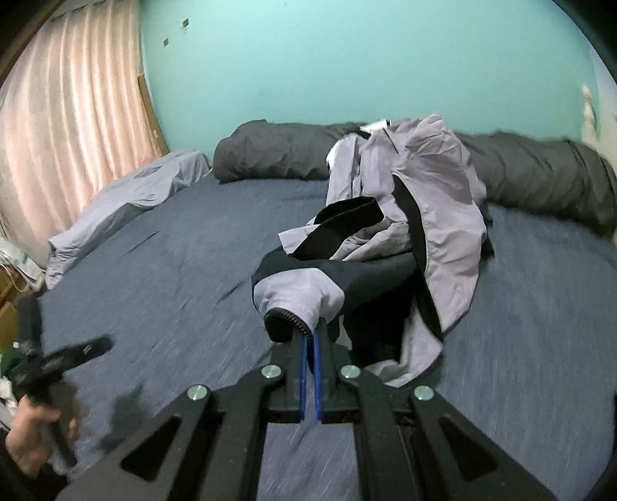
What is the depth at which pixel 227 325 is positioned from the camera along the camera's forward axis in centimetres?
39.3

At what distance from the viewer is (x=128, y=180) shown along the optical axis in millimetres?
1198

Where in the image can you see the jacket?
(424, 200)

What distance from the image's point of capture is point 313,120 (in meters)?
1.001

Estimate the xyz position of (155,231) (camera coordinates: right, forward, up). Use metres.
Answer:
(-0.577, 0.773, 0.134)

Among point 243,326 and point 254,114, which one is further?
point 254,114

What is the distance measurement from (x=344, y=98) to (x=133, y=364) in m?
1.203

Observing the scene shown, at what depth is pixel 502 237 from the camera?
431mm

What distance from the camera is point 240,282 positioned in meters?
0.478

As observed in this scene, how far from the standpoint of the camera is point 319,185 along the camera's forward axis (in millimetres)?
793

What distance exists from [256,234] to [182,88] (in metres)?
1.444

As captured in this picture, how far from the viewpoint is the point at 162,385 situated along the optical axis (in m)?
0.306

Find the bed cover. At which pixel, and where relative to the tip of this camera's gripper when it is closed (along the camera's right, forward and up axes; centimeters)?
(173, 270), offset (-35.1, 42.8, 2.7)

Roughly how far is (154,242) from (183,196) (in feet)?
1.355

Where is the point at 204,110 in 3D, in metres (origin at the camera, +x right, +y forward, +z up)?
(-0.656, 1.181, 1.009)

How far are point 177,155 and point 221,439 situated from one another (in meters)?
1.814

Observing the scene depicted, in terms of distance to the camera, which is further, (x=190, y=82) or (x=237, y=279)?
(x=190, y=82)

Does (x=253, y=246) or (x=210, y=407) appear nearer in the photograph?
(x=210, y=407)

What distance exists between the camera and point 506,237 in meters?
0.426
